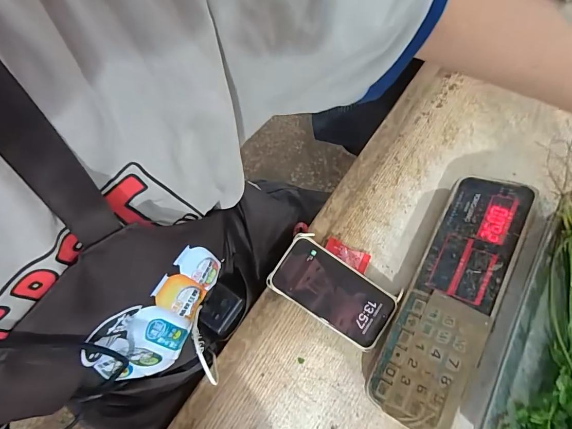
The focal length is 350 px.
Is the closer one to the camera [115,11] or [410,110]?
[115,11]

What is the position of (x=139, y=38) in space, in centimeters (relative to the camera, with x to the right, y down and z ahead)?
(-7.2, -8.7, 17.5)

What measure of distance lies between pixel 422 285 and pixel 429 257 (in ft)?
0.132

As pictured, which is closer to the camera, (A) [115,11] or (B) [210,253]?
(A) [115,11]

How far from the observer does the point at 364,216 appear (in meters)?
0.516

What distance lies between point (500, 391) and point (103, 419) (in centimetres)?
46.7

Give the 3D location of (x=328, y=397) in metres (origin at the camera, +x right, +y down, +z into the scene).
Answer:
(0.057, 0.242, 0.453)

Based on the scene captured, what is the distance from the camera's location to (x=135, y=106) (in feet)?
0.647

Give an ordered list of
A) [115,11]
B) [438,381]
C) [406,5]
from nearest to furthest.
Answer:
[115,11] < [406,5] < [438,381]

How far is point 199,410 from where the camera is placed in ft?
1.429

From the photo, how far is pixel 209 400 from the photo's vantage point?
17.27 inches

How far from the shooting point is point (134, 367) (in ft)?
1.299

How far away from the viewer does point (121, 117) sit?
197mm

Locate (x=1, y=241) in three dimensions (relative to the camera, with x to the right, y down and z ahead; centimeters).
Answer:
(-14.4, 1.4, 18.4)

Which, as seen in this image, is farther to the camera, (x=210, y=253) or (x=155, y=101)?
(x=210, y=253)

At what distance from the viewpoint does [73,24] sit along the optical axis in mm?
160

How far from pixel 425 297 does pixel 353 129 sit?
416 millimetres

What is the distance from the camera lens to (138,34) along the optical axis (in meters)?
0.173

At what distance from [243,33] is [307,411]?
17.36 inches

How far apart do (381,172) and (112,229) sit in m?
0.413

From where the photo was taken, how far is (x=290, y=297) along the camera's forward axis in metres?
0.452

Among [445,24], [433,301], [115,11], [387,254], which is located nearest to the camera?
[115,11]

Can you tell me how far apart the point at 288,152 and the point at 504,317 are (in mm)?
935
